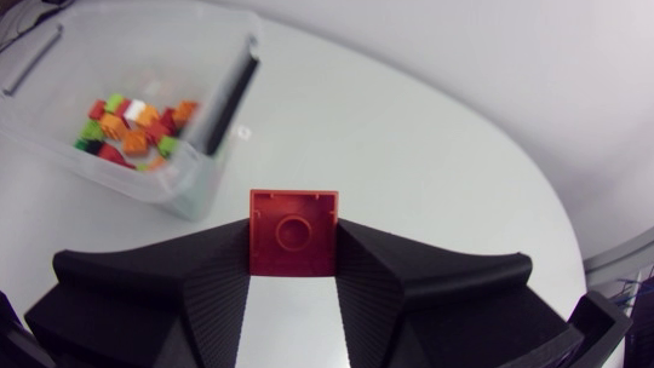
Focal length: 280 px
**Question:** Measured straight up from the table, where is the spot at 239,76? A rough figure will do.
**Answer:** It's 16 cm up.

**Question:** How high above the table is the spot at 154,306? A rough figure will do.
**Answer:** Its height is 26 cm.

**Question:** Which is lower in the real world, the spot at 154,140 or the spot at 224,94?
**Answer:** It's the spot at 154,140.

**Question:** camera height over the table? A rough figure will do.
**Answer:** It's 31 cm up.

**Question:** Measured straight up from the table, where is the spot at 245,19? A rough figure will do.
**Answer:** It's 17 cm up.

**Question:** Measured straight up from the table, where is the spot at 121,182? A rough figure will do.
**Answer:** Its height is 17 cm.

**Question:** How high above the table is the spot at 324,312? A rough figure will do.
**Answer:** It's 0 cm up.

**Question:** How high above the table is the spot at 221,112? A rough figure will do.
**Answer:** Its height is 16 cm.

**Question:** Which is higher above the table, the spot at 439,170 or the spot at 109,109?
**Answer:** It's the spot at 109,109.

